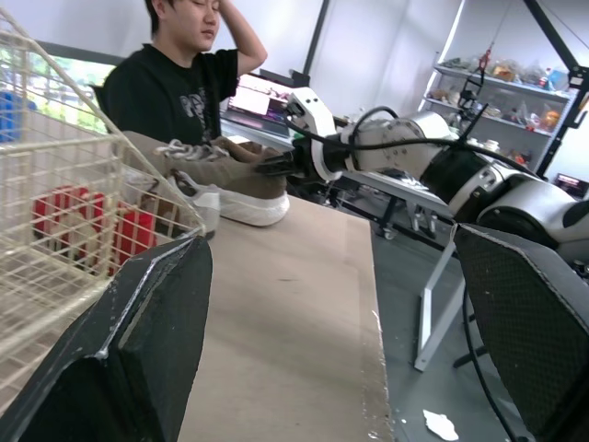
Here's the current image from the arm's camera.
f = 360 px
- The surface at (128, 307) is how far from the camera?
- around 6.2 cm
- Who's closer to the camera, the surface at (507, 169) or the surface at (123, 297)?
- the surface at (123, 297)
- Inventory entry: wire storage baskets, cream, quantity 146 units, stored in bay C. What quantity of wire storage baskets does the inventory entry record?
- The entry records 146 units.
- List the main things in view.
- Robot arm, shoes, wire basket, table, person, laptop, shelves, black gripper fingers
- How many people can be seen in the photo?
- There is one person in the photo.
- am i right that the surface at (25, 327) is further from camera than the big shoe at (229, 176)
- nope
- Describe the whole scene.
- A white and black robot arm reaches across a tan tabletop to footwear beside a cream wire basket. A person in a black T-shirt is behind the table with a hand raised to their head. In the background are a laptop and shelves filled with assorted items.
